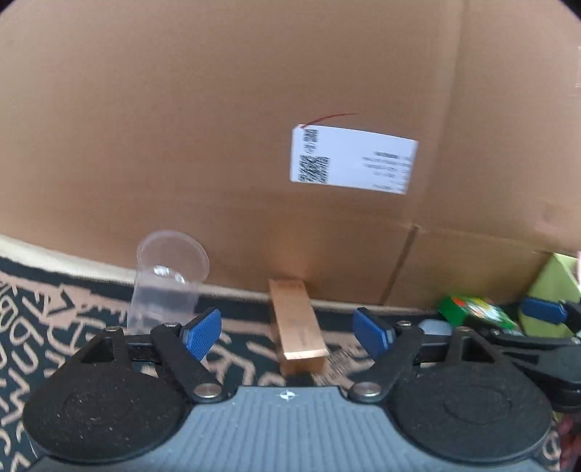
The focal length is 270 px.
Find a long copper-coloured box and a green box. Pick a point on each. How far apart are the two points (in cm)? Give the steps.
Long copper-coloured box: at (296, 327), depth ≈ 19.1 cm
Green box: at (476, 309), depth ≈ 20.9 cm
Offset across the image ≈ 17.5 cm
Depth offset = 20.9 − 19.1 = 1.8 cm
Straight-line distance = √(offset across the image² + depth offset²) = √(17.5² + 1.8²) = 17.6 cm
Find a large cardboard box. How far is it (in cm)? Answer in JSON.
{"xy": [254, 145], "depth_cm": 16.7}
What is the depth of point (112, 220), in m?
0.210
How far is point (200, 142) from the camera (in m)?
0.167
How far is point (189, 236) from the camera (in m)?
0.214
